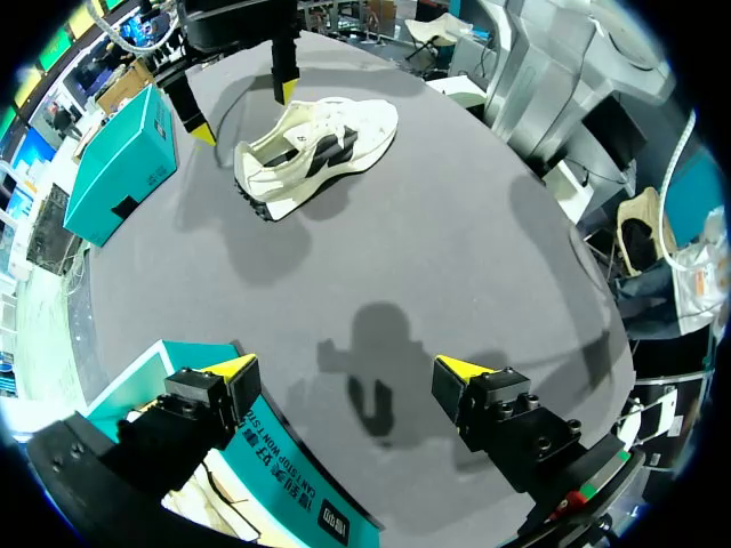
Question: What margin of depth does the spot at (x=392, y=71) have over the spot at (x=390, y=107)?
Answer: 119 millimetres

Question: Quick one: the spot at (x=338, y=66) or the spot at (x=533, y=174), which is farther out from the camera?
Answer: the spot at (x=338, y=66)

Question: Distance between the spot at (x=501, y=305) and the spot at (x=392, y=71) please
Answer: 600 millimetres

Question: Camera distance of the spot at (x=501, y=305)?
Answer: 300 millimetres

